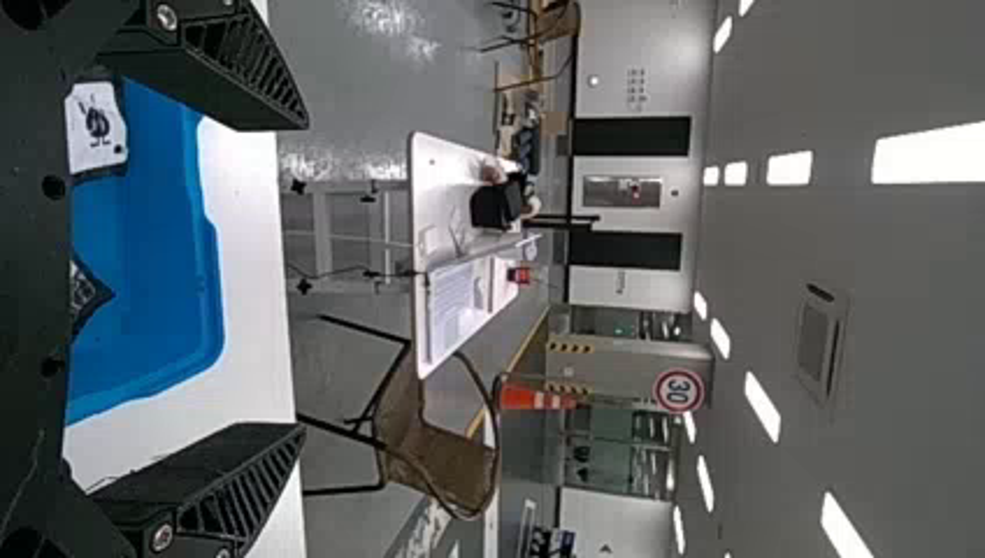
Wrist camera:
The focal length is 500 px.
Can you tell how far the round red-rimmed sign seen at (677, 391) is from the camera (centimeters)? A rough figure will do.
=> 480 centimeters.
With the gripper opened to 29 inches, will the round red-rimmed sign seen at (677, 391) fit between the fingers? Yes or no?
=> Yes.
